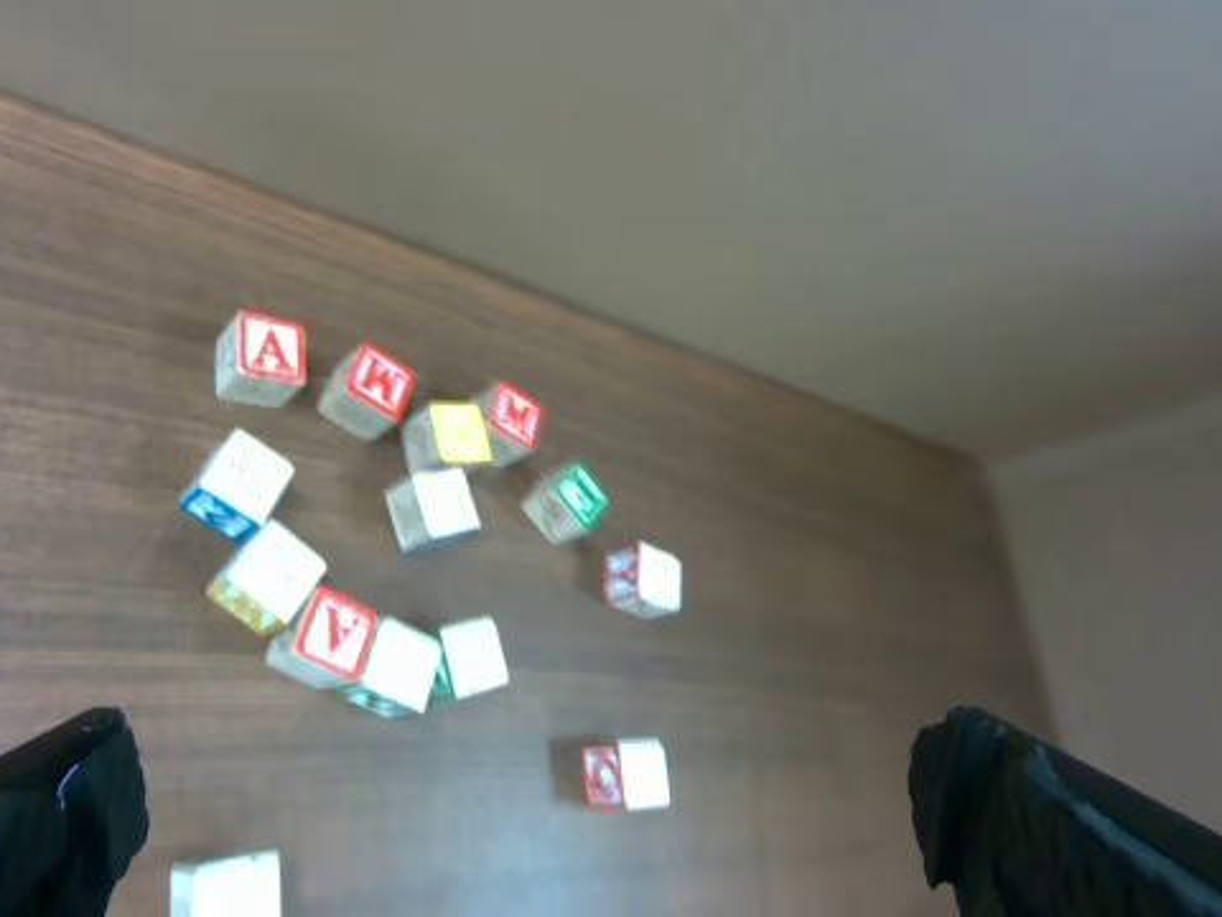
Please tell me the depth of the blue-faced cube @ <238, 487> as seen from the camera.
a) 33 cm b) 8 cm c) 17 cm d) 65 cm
a
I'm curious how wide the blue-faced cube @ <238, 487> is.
3 cm.
